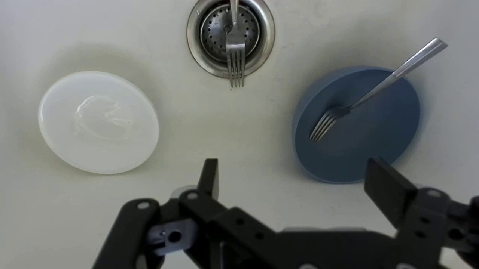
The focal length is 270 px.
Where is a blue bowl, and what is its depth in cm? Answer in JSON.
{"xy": [367, 131], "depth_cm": 41.5}
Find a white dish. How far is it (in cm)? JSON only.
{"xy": [99, 123], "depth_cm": 35.0}
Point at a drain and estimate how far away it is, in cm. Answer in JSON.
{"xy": [214, 42], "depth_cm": 35.9}
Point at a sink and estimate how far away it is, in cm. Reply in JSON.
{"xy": [231, 142], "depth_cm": 42.8}
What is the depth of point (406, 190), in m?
0.12
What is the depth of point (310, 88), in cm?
38.1
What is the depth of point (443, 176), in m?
0.52
